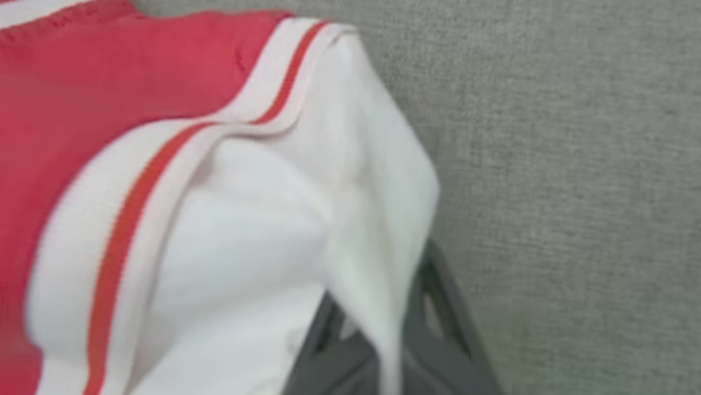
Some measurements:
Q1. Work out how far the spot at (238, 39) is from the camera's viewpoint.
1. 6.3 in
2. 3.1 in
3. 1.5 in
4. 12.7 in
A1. 1

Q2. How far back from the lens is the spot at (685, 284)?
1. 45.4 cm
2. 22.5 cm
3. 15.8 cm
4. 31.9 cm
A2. 3

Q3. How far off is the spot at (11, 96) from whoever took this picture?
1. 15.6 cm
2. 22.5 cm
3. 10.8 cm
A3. 1

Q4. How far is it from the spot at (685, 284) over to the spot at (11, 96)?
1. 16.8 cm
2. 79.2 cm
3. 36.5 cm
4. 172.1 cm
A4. 1

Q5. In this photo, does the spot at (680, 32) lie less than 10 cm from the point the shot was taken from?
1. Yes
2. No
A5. 2

